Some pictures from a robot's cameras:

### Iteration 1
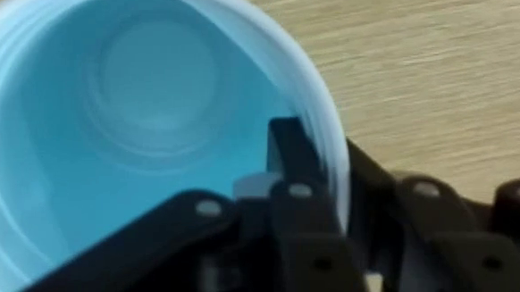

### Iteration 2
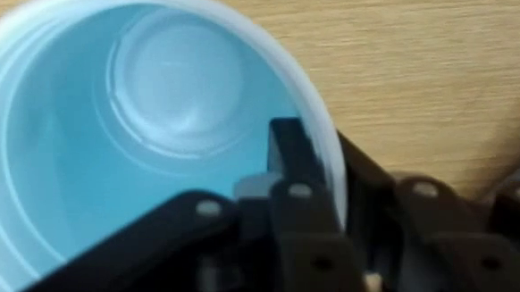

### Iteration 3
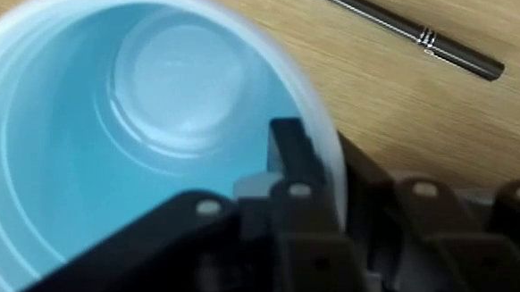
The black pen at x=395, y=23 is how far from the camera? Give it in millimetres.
Seen from the camera, the black pen at x=395, y=23 lies at a depth of 389 mm.
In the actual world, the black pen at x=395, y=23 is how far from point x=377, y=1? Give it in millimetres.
Point x=377, y=1 lies at a distance from the black pen at x=395, y=23 of about 17 mm.
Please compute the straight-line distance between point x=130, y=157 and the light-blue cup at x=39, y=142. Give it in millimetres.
Between point x=130, y=157 and the light-blue cup at x=39, y=142, the distance is 40 mm.
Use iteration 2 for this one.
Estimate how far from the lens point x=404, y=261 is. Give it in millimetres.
Along the camera's viewing axis, point x=404, y=261 is 114 mm out.
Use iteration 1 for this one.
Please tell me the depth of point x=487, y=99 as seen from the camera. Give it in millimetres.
Point x=487, y=99 lies at roughly 281 mm from the camera.
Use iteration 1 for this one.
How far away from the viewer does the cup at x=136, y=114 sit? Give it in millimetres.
By my estimate, the cup at x=136, y=114 is 237 mm from the camera.
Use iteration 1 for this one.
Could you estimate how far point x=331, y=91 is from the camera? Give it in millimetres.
The camera's distance to point x=331, y=91 comes out to 270 mm.
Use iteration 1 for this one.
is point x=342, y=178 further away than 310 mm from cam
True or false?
false
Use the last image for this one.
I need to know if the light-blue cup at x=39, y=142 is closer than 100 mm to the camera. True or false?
false
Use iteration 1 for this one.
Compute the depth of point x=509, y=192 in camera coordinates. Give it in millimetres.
The z-distance from the camera to point x=509, y=192 is 130 mm.
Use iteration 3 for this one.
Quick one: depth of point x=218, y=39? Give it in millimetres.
In camera coordinates, point x=218, y=39 has a depth of 231 mm.
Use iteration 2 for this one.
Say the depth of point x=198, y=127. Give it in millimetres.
The depth of point x=198, y=127 is 224 mm.
